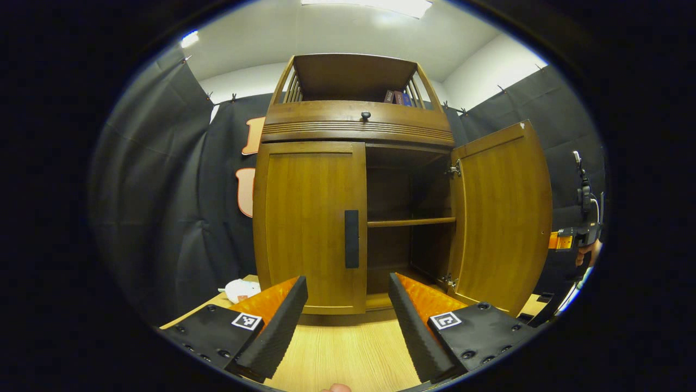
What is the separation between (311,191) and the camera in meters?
0.405

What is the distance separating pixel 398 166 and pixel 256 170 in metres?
0.523

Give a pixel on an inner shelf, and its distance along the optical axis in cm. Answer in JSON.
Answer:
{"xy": [410, 222], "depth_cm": 42.5}

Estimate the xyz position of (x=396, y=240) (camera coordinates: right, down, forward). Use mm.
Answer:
(237, 225, 787)

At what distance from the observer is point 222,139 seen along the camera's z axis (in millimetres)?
868

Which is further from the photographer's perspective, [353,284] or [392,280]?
[353,284]

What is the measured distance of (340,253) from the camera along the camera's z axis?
398mm

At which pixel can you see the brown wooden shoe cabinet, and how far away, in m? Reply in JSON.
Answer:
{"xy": [353, 125], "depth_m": 0.435}

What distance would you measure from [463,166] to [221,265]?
126.2 cm

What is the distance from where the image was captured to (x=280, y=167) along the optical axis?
15.81 inches

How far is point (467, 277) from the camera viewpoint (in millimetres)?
349

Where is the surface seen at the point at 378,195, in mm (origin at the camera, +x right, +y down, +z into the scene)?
(142, -21, 773)

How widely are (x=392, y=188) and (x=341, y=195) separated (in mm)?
432

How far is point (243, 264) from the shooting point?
0.891m

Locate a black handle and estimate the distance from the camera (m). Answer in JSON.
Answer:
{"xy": [352, 238], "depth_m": 0.367}

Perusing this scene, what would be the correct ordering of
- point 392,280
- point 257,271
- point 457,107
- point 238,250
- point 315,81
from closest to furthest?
point 392,280, point 257,271, point 315,81, point 238,250, point 457,107

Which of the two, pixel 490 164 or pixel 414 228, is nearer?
pixel 490 164

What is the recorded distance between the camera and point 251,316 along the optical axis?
0.067 metres

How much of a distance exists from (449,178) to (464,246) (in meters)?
0.235

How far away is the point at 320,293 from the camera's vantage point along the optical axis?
39.1 centimetres
